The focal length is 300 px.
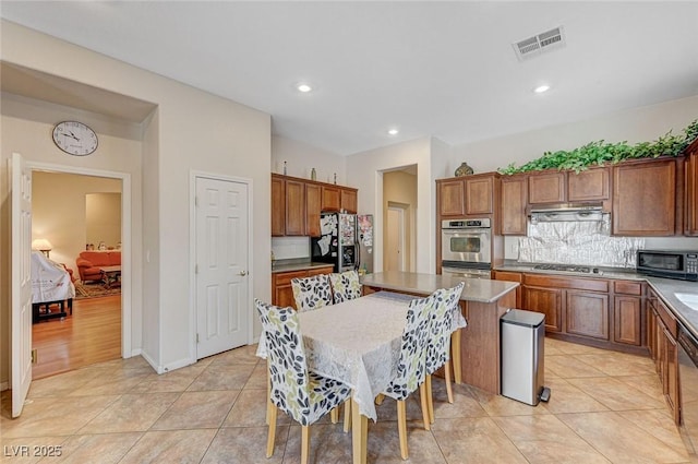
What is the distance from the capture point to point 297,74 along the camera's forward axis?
116 inches

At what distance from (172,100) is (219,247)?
1573 mm

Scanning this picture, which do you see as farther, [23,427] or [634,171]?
[634,171]

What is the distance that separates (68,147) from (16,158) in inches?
31.8

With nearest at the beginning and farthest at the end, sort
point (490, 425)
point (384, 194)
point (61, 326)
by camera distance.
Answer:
point (490, 425) < point (61, 326) < point (384, 194)

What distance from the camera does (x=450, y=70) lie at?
2.87 meters

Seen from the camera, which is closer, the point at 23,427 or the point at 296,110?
the point at 23,427

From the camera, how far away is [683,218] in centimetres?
323

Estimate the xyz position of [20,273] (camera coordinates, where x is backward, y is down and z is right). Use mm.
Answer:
(-2367, 323, -2565)

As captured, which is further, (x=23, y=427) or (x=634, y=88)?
(x=634, y=88)

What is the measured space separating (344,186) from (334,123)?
1591mm

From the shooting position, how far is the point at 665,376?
2.37 m

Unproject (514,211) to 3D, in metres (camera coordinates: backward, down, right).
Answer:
(-4.40, -0.30, 2.40)

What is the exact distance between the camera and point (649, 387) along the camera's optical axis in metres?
2.69

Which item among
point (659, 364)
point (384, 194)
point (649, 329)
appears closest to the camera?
point (659, 364)

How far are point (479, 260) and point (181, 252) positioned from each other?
12.6 ft

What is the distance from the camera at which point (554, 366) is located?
123 inches

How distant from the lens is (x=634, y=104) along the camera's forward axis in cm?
368

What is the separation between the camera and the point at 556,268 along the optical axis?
13.6 feet

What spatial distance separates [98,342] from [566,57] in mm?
5989

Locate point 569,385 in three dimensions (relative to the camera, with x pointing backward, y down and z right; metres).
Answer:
(-2.73, 1.38, 1.98)

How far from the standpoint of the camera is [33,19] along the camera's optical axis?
7.25 ft

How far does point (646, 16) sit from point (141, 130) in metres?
4.73
